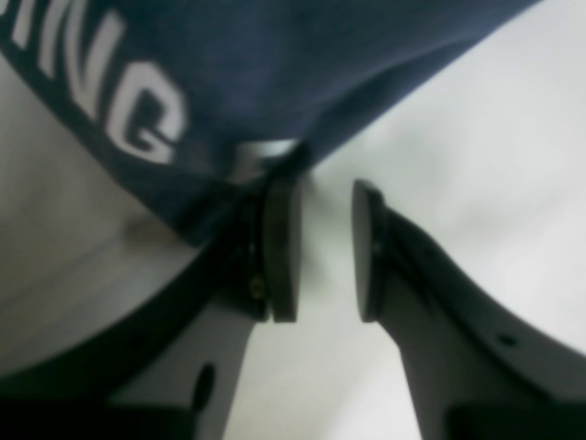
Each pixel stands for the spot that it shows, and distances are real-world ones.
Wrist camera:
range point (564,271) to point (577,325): 2.6 cm
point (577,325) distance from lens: 14.3 cm
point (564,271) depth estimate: 14.3 cm
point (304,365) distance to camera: 14.9 cm
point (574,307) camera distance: 14.3 cm
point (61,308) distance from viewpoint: 15.2 cm
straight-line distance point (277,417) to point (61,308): 10.5 cm
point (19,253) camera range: 15.1 cm
